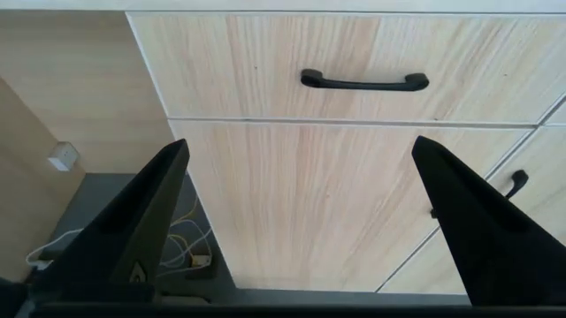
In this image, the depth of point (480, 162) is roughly 45.0 centimetres.
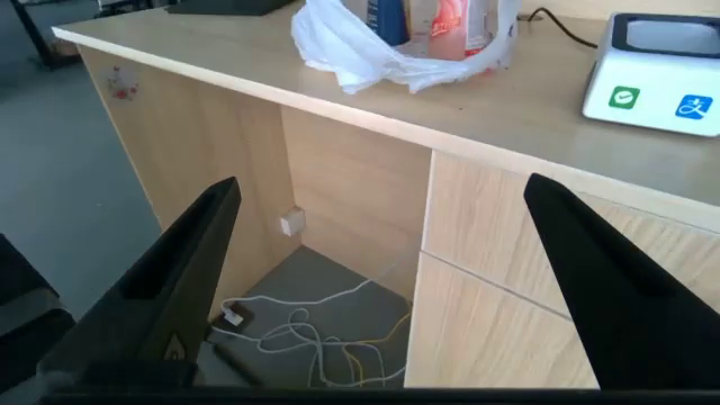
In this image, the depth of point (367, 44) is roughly 36.1 centimetres.
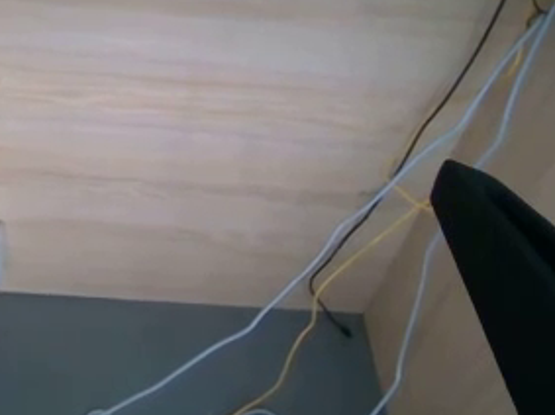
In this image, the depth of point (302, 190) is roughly 113.9 centimetres.
